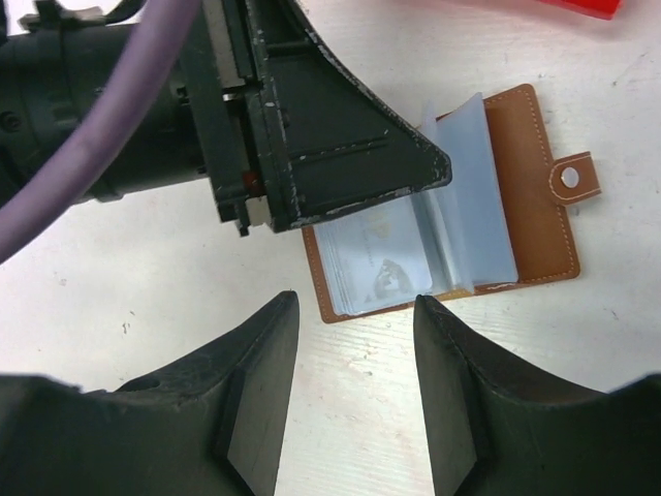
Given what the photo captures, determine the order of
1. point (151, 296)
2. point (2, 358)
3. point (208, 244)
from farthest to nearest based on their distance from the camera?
1. point (2, 358)
2. point (151, 296)
3. point (208, 244)

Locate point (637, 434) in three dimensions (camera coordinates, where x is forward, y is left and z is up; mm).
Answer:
(33, -24, -15)

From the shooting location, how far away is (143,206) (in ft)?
1.22

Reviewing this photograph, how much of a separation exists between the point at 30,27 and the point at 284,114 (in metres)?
0.08

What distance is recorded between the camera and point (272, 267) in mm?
319

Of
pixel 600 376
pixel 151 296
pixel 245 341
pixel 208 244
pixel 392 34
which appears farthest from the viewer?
pixel 151 296

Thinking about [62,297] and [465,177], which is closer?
[465,177]

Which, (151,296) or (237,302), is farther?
(151,296)

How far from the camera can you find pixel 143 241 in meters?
0.37

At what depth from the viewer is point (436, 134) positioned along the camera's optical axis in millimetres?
261

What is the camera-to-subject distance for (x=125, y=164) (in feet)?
0.51

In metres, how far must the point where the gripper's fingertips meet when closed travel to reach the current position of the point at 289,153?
0.06

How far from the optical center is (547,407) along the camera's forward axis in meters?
0.04

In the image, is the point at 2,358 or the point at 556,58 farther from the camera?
the point at 2,358

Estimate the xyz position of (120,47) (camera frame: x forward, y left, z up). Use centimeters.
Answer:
(14.6, 6.6, 6.4)

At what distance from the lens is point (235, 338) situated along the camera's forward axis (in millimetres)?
102

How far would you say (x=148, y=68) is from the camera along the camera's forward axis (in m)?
0.09

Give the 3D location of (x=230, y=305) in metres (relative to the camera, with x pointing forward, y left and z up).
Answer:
(0.337, 0.073, -0.042)

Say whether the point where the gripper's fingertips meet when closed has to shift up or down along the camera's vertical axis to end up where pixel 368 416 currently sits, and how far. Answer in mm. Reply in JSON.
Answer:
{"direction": "down", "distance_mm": 92}

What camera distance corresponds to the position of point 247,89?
0.497ft

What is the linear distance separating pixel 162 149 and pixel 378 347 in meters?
0.18

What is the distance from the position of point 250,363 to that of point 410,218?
19.5 centimetres

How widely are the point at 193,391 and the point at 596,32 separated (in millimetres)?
261

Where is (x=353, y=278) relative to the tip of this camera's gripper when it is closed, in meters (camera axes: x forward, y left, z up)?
(0.134, -0.007, -0.001)

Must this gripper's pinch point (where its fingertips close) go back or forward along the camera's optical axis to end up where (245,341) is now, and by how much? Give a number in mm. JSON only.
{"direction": "back", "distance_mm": 49}

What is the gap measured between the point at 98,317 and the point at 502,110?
362 millimetres

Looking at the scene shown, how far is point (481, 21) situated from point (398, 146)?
0.402 feet
